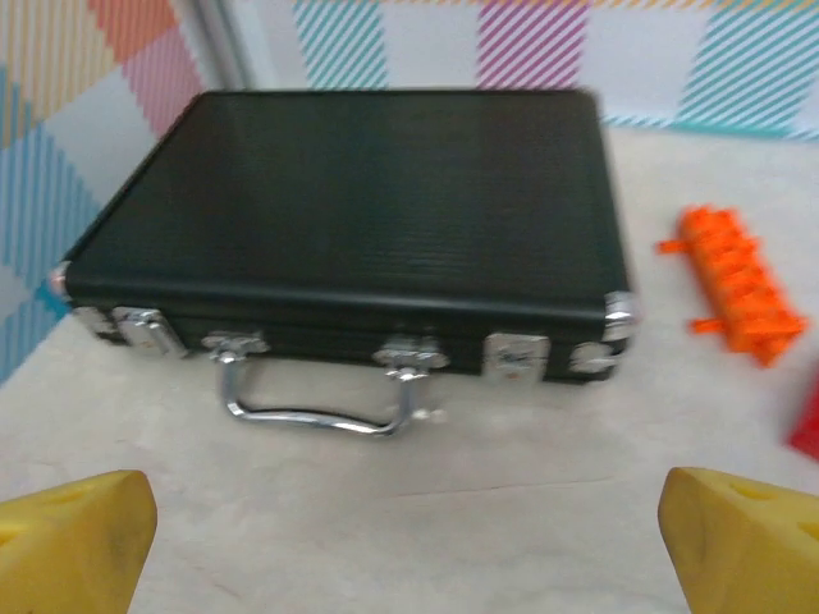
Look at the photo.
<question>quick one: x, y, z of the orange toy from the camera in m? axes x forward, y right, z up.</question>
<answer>(0.259, 0.185, -0.007)</answer>
